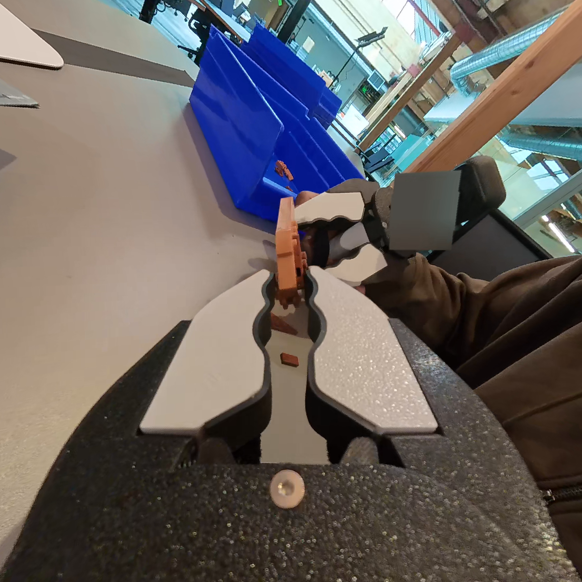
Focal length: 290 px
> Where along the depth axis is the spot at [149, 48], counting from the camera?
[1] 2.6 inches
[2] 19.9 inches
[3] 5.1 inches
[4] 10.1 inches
2
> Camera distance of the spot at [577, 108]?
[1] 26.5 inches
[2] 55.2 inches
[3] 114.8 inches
3
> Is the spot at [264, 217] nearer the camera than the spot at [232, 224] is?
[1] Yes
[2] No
2
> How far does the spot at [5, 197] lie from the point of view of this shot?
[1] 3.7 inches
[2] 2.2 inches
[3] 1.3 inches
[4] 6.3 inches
4
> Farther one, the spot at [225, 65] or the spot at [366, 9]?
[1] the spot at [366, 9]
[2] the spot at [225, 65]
1
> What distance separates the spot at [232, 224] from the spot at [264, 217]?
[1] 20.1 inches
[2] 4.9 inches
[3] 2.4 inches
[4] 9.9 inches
3
